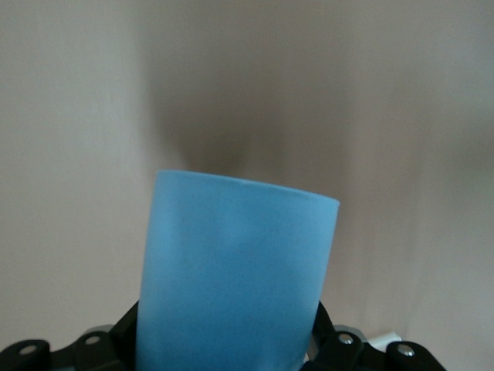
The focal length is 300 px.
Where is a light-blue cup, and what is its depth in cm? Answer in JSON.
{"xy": [237, 255], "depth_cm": 9.1}
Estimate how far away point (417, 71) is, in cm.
35.8
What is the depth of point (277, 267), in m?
0.095
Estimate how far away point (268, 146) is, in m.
0.332
